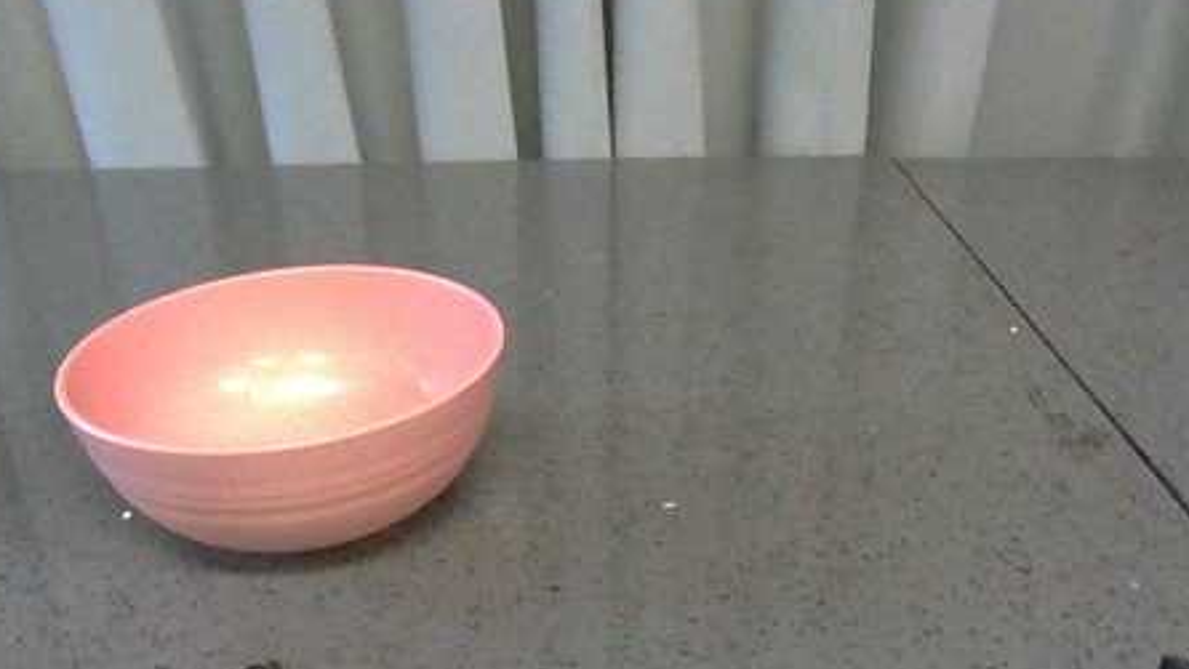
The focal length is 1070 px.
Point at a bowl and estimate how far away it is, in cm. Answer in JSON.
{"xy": [281, 406], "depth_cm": 39.0}
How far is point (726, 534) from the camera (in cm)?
32.7
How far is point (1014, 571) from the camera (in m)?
0.310
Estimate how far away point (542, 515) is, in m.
0.337
